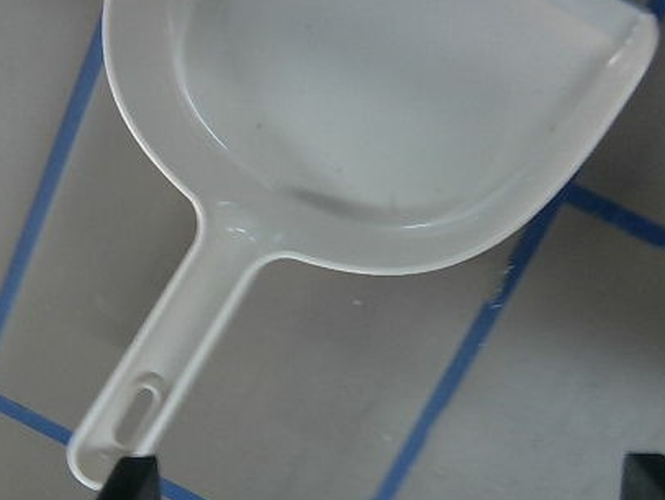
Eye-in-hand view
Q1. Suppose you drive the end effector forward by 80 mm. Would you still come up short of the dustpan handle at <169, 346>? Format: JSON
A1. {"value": true}

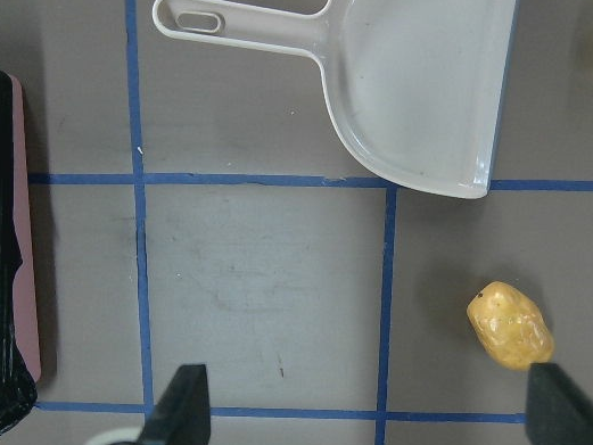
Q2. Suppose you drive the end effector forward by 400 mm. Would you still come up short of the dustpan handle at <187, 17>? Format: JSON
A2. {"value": false}

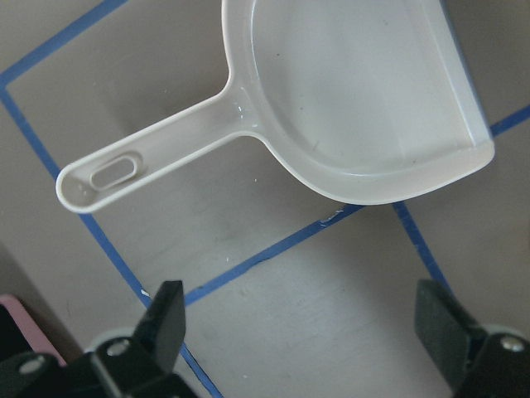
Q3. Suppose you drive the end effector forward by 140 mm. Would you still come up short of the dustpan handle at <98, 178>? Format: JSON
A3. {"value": false}

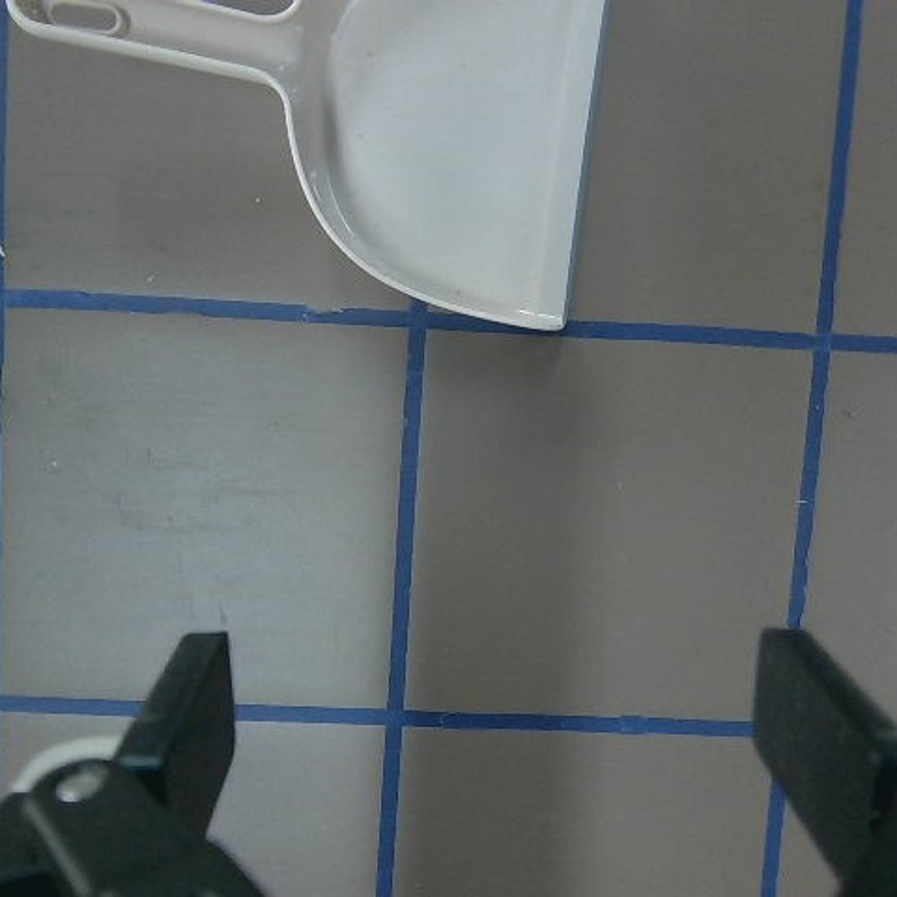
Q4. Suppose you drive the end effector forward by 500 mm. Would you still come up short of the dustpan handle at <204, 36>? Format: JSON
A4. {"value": false}

